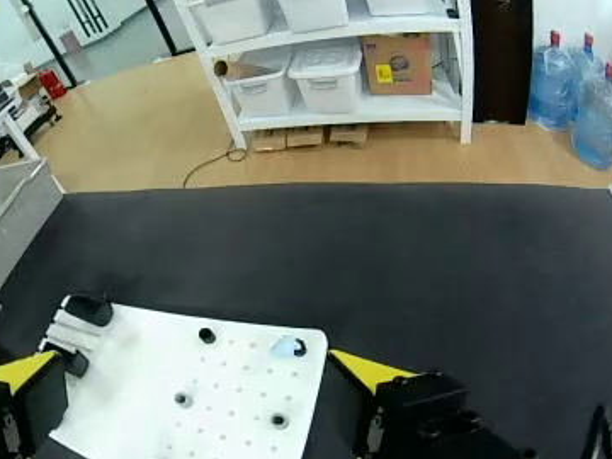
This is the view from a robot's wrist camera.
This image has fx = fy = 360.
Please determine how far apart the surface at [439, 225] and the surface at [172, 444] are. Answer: Straight line: 30.6 cm.
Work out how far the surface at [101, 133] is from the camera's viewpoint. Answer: Close to 237.9 cm.
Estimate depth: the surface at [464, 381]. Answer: Around 23.9 cm.
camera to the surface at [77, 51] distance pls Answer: I'd say 320.3 cm.
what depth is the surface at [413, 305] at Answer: Around 29.1 cm.
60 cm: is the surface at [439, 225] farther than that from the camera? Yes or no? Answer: no
